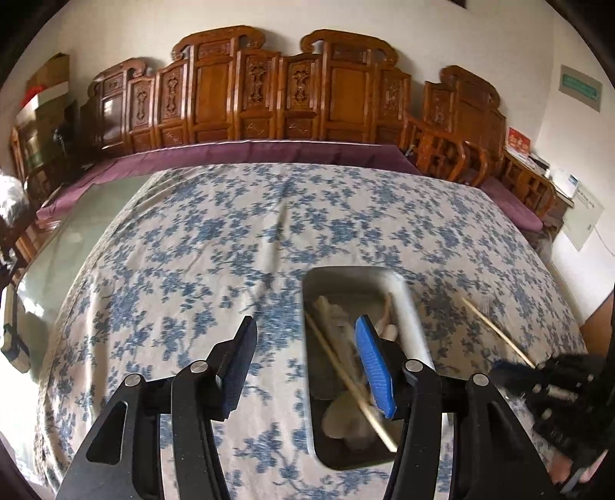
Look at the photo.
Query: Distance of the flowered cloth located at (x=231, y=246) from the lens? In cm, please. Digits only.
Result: 35.9
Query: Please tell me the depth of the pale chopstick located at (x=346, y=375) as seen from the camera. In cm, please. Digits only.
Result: 21.6
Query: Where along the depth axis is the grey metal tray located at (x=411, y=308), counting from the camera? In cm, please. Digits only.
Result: 23.7
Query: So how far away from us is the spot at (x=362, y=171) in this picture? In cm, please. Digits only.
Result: 59.5
